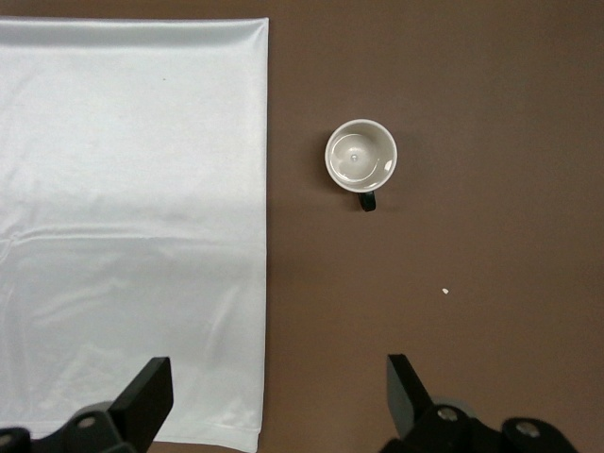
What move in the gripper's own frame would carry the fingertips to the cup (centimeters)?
The move is 10.3 cm right, 13.7 cm up and 41.2 cm forward.

